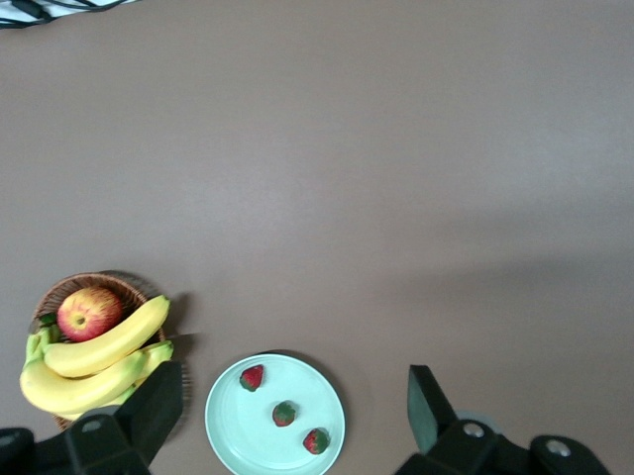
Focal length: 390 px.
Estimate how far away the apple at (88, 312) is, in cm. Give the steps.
Physical size ≈ 6.3 cm
Edges: (78, 291), (99, 334)
Apparent size = √((99 − 78)² + (334 − 291)²) = 48 px
Distance = focal length × physical size / apparent size = 390 × 6.3 / 48 = 51.2 cm
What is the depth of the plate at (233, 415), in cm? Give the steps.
Physical size ≈ 19.9 cm
Edges: (205, 414), (344, 414)
Apparent size = 344 − 205 = 139 px
Distance = focal length × physical size / apparent size = 390 × 19.9 / 139 = 55.8 cm
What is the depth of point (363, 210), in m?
0.523
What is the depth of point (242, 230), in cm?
54.3
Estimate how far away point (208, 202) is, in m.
0.545
